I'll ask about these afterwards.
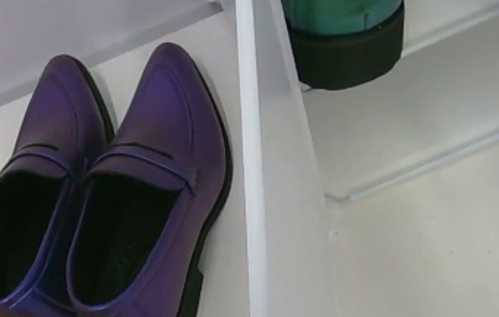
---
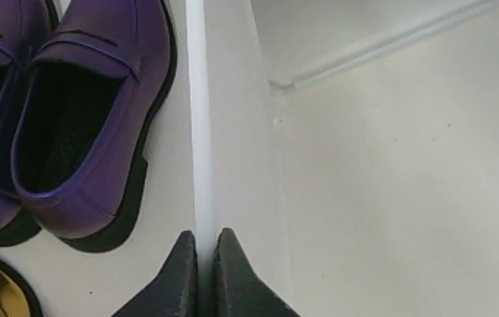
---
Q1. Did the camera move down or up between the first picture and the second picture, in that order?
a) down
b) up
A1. a) down

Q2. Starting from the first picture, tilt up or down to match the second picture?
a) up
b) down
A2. b) down

